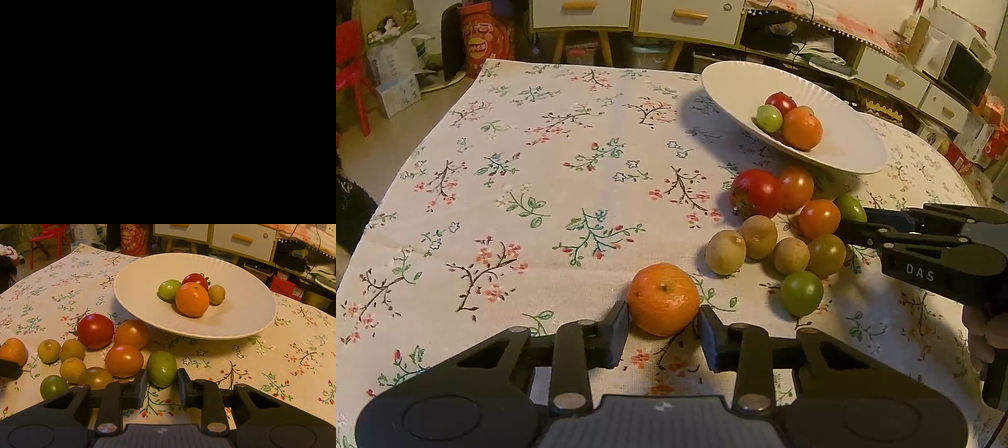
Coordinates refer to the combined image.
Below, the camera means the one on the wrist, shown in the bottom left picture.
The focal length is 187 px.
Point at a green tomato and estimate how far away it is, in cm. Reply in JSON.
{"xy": [162, 368], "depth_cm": 14.0}
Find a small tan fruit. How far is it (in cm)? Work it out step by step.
Position in the image: (216, 294)
Edge pixels: (215, 284), (219, 304)
Apparent span = √((219 - 215)² + (304 - 284)²) = 20 px
Actual span ≈ 2.7 cm
Depth = focal length × actual span / apparent span = 187 × 2.7 / 20 = 25.2 cm
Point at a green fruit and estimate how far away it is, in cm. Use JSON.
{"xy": [169, 288], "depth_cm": 23.4}
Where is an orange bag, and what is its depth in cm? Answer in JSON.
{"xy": [133, 235], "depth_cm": 122.8}
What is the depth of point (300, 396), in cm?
14.1
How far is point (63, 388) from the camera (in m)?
0.135
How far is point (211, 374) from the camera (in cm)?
16.7
